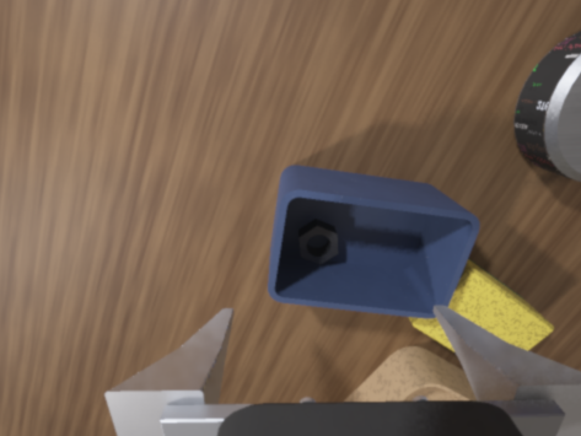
From where the camera sits, does the bin at column 370, row 243 lie nearer than the spot at column 39, row 419? (yes/no) Answer: yes
From where the camera sits, does the spot at column 240, row 392 lie nearer than the spot at column 437, row 302? (yes/no) Answer: no
From where the camera sits, does the spot at column 235, row 69 lie nearer than the spot at column 77, row 321? (yes/no) Answer: yes
